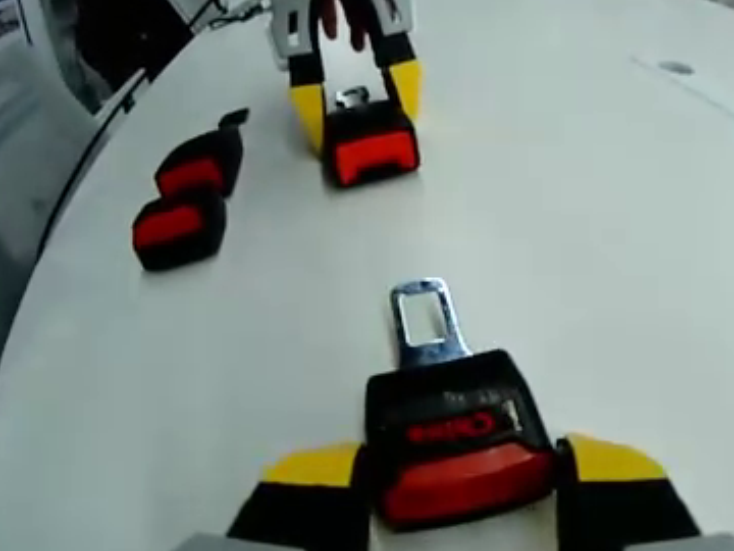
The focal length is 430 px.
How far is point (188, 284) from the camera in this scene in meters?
0.22

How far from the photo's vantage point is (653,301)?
149 mm

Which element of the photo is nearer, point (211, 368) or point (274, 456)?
point (274, 456)

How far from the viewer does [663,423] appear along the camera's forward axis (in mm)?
114

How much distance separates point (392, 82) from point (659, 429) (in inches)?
9.33

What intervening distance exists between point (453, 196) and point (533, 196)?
42mm

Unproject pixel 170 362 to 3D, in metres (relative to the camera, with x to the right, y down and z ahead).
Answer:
(-0.092, 0.040, 0.182)

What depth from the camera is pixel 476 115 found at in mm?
286

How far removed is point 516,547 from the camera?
0.10 m

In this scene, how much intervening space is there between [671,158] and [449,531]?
247mm

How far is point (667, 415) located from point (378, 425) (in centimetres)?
9.9

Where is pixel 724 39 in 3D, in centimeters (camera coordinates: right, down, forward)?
(50.1, -34.7, 39.0)

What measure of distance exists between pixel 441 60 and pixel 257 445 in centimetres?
38.1

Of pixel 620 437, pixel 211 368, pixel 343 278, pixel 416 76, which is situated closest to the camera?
pixel 620 437

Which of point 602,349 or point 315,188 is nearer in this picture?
point 602,349

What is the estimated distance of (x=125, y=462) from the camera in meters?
0.15

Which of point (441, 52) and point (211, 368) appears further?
point (441, 52)

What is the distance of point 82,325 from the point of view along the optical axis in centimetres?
21.4

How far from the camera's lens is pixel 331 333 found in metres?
0.18

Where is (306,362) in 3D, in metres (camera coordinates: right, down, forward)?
(-0.024, 0.034, 0.168)

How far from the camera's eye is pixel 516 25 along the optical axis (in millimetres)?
463

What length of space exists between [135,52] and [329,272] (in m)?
1.26

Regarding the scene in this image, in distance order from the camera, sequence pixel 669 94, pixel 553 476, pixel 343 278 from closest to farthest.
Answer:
pixel 553 476 → pixel 343 278 → pixel 669 94
